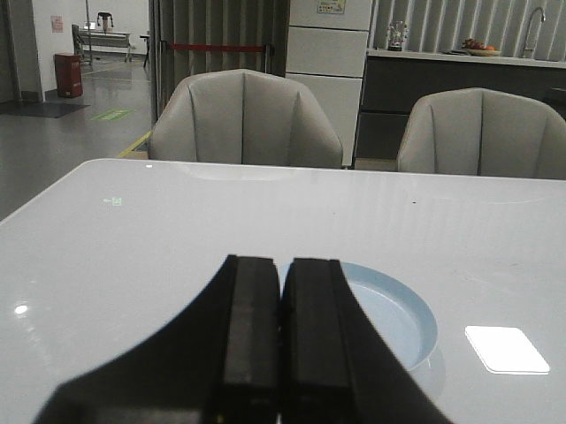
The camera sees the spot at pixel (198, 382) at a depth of 6.8cm.
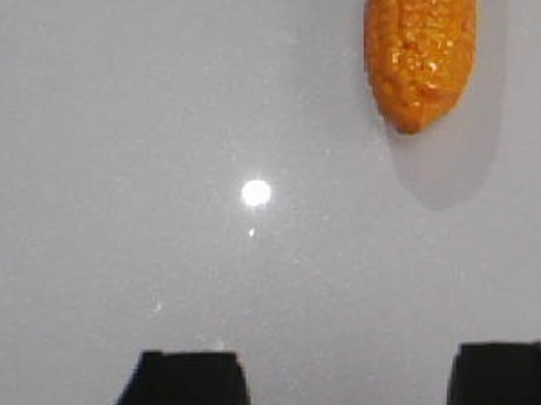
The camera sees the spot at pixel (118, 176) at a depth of 32.6cm.
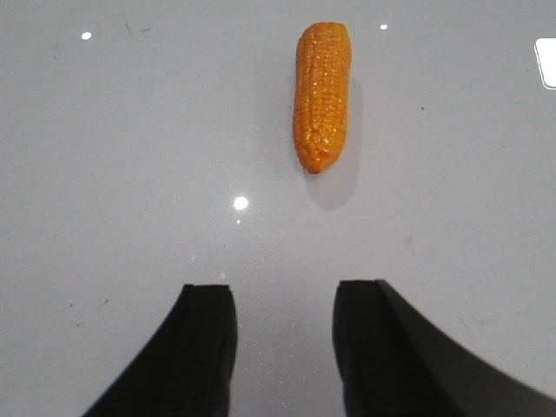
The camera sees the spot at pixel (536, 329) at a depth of 24.5cm.
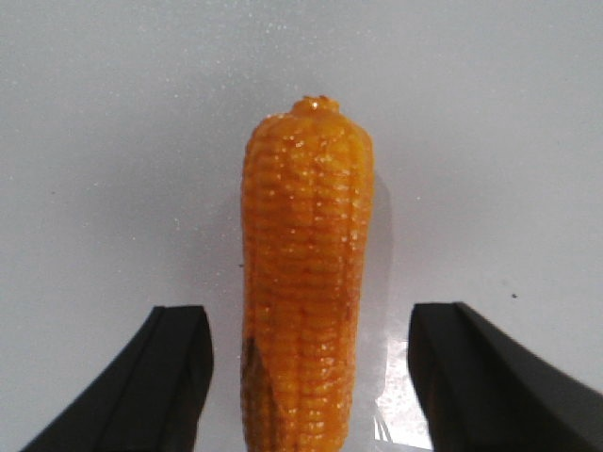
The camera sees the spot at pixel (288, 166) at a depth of 14.2cm.
